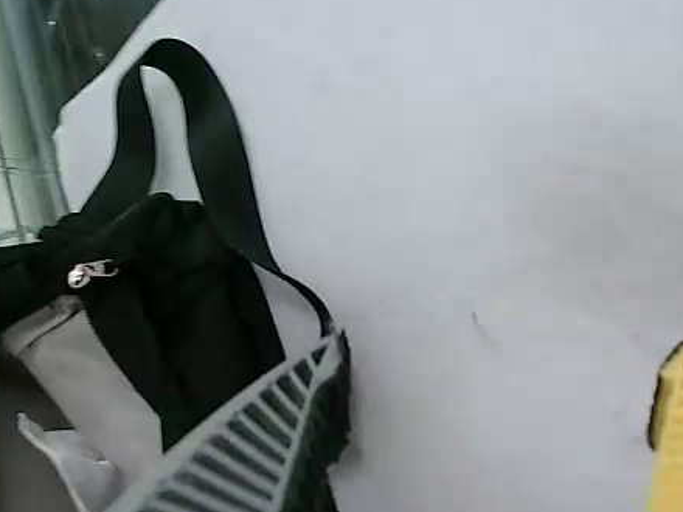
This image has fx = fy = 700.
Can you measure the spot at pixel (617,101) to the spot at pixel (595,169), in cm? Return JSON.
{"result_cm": 2.9}
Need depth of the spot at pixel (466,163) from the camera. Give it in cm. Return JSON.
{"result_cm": 33.0}
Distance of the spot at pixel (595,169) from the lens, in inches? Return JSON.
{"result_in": 11.3}
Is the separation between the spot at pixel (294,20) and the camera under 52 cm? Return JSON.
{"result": true}
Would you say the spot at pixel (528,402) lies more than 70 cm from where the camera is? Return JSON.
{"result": false}
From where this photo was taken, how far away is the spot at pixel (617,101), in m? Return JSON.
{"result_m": 0.280}
